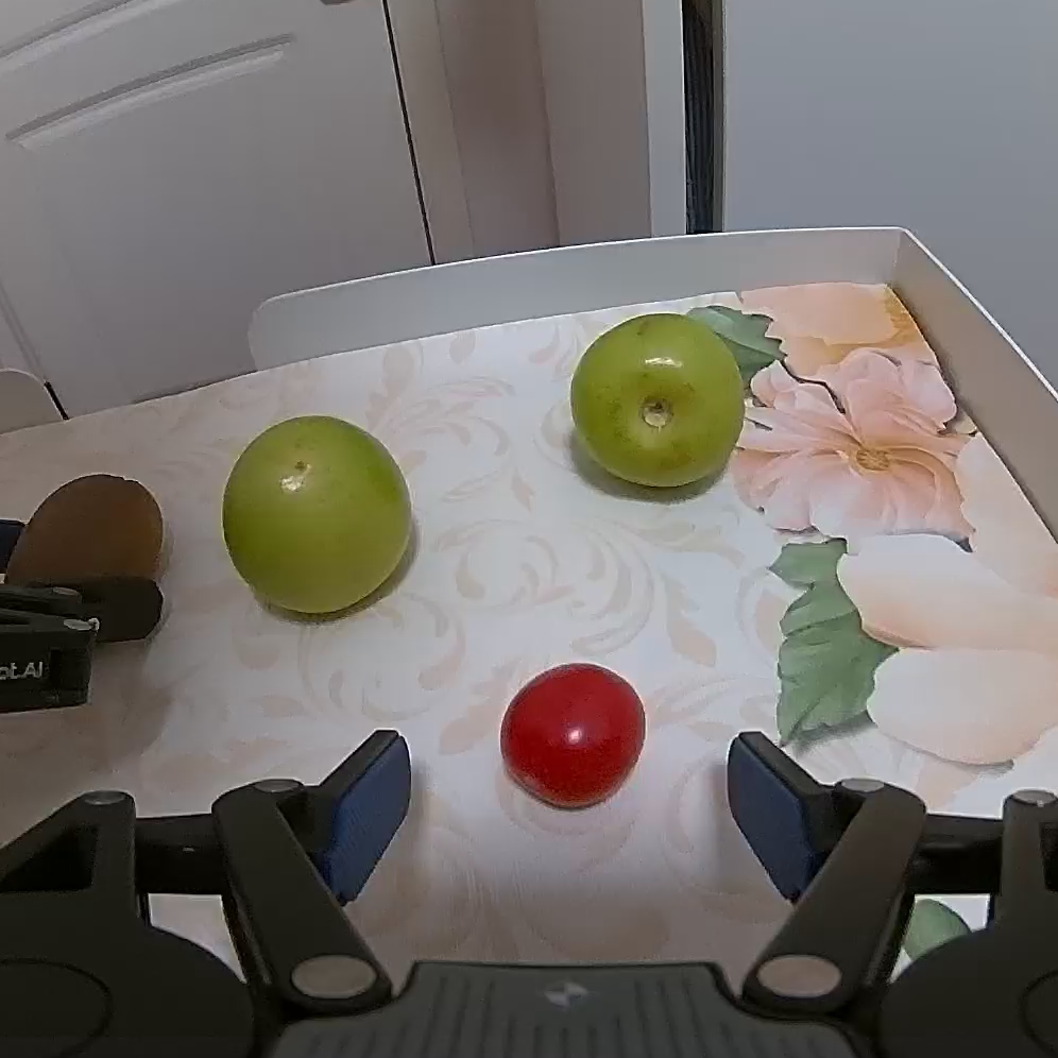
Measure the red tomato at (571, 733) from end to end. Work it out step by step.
True span ~ 3.3 cm
Endpoints: (534, 795), (611, 671)
Span in the image = sqrt((611 - 534)**2 + (795 - 671)**2) = 146 px
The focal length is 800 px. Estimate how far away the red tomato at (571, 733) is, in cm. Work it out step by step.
Depth = focal length * true span / span in the image = 800 * 3.3 / 146 = 18.1 cm
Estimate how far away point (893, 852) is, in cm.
7.7
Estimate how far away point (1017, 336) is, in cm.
42.5
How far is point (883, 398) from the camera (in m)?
0.27
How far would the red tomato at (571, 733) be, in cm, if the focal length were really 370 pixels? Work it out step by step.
Depth = focal length * true span / span in the image = 370 * 3.3 / 146 = 8.4 cm
